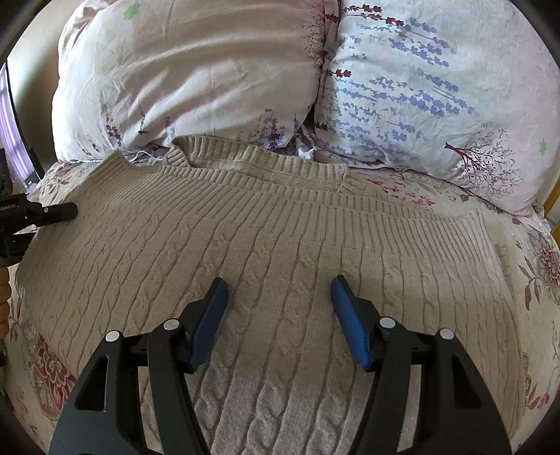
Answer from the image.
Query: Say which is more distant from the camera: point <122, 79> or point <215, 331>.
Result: Point <122, 79>.
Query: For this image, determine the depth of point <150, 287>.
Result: 10.4 cm.
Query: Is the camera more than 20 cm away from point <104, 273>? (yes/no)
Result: No.
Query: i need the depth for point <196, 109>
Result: 17.6 cm.
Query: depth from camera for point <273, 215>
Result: 15.3 cm.
